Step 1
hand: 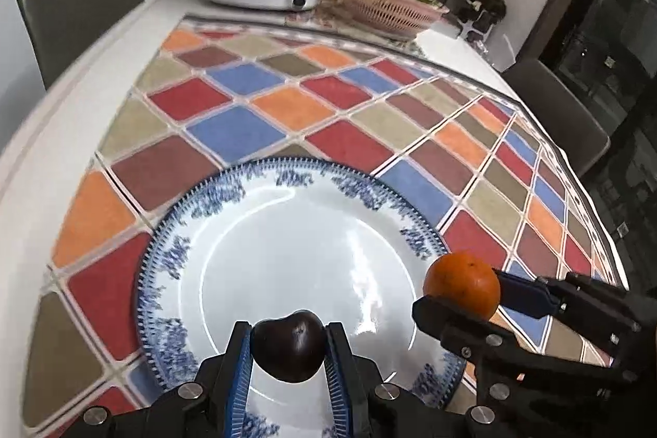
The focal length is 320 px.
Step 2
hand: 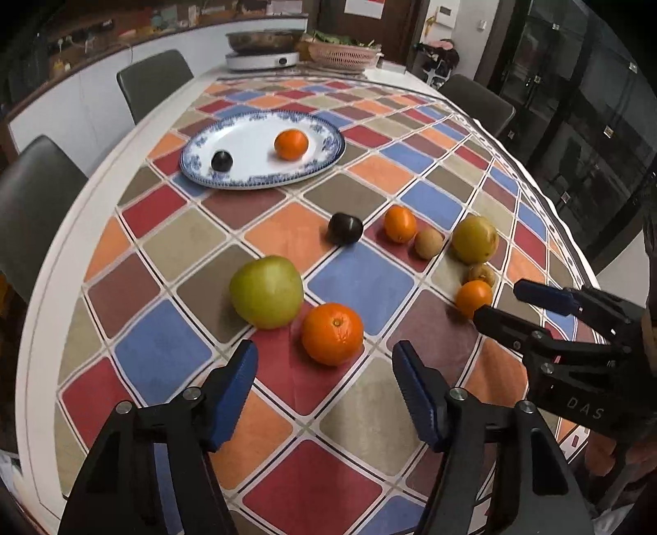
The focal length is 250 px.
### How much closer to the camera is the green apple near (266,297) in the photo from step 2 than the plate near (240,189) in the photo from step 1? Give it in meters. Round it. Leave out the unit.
0.08

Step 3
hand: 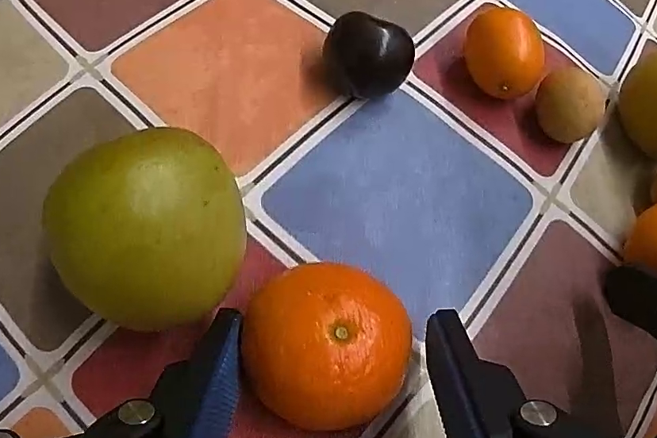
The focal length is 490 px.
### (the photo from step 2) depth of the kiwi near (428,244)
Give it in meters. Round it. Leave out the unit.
0.21

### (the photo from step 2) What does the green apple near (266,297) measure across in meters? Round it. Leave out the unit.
0.05

